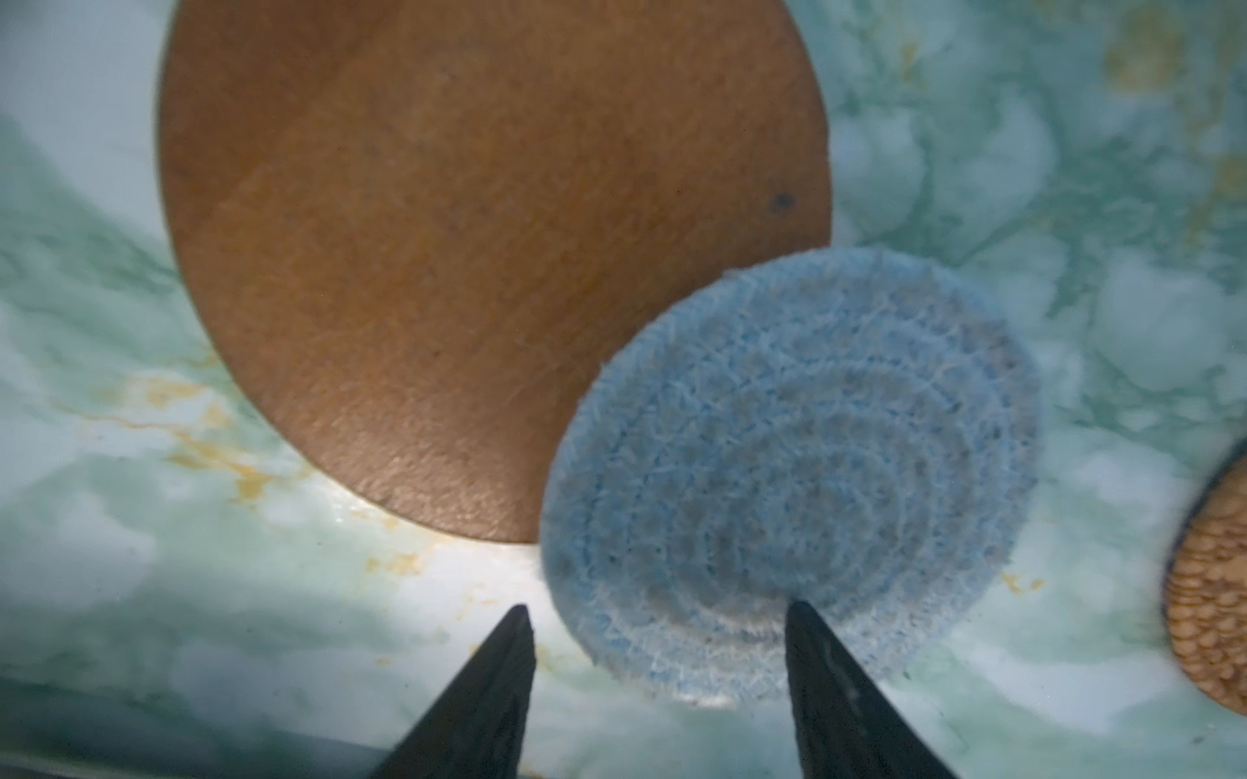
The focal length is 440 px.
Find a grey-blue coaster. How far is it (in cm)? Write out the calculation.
Location: (799, 447)
Opposite edges: (541, 522), (1038, 426)
Apparent span = √((1038 − 541)² + (522 − 426)²) = 506 px
Real span ≈ 10.3 cm
Distance from the camera = focal length × real span / apparent span = 440 × 10.3 / 506 = 9.0 cm
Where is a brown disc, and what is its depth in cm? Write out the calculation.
Location: (456, 182)
Opposite edges: (182, 270), (723, 270)
Apparent span = 723 − 182 = 541 px
Real span ≈ 9.5 cm
Distance from the camera = focal length × real span / apparent span = 440 × 9.5 / 541 = 7.7 cm
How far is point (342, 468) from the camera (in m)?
0.09
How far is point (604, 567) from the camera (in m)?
0.09
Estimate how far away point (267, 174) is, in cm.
7.2
